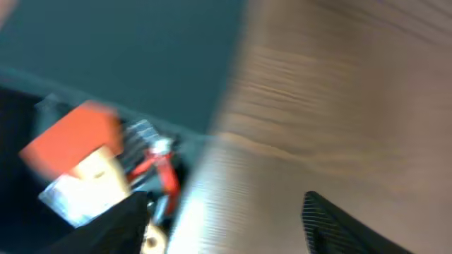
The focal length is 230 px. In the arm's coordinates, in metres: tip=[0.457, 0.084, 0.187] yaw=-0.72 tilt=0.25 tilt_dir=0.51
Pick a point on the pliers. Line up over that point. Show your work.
Pliers: at (162, 169)
Spot straight below the gripper: (211, 123)
Error right in the image ≈ -0.058 m
Error up in the image ≈ -0.049 m
Image right, in the arm's axes = (cos(yaw), sin(yaw)) = (cos(-0.72), sin(-0.72)) = (0.752, -0.659)
Image up, in the arm's axes = (-sin(yaw), cos(yaw)) = (0.659, 0.752)
Move = error right * image right + error up * image up = -0.058 * (0.752, -0.659) + (-0.049) * (0.659, 0.752) = (-0.076, 0.001) m
New position = tip + move = (0.457, 0.084) + (-0.076, 0.001) = (0.381, 0.085) m
Length of the move = sqrt((-0.076)^2 + 0.001^2) = 0.076 m
Already lined up (within 0.02 m)? 0.076 >= 0.02, so no
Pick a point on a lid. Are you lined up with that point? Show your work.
Lid: at (127, 57)
Spot straight below the gripper: (211, 123)
Error right in the image ≈ -0.078 m
Error up in the image ≈ 0.074 m
Image right, in the arm's axes = (cos(yaw), sin(yaw)) = (cos(-0.72), sin(-0.72)) = (0.752, -0.659)
Image up, in the arm's axes = (-sin(yaw), cos(yaw)) = (0.659, 0.752)
Move = error right * image right + error up * image up = -0.078 * (0.752, -0.659) + 0.074 * (0.659, 0.752) = (-0.010, 0.107) m
New position = tip + move = (0.457, 0.084) + (-0.010, 0.107) = (0.447, 0.191) m
Length of the move = sqrt((-0.010)^2 + 0.107^2) = 0.107 m
Lined up (within 0.02 m)? 0.107 >= 0.02, so no
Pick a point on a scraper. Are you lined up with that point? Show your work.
Scraper: at (74, 144)
Spot straight below the gripper: (211, 123)
Error right in the image ≈ -0.148 m
Error up in the image ≈ -0.014 m
Image right, in the arm's axes = (cos(yaw), sin(yaw)) = (cos(-0.72), sin(-0.72)) = (0.752, -0.659)
Image up, in the arm's axes = (-sin(yaw), cos(yaw)) = (0.659, 0.752)
Move = error right * image right + error up * image up = -0.148 * (0.752, -0.659) + (-0.014) * (0.659, 0.752) = (-0.121, 0.087) m
New position = tip + move = (0.457, 0.084) + (-0.121, 0.087) = (0.336, 0.171) m
Length of the move = sqrt((-0.121)^2 + 0.087^2) = 0.149 m
Lined up (within 0.02 m)? 0.149 >= 0.02, so no
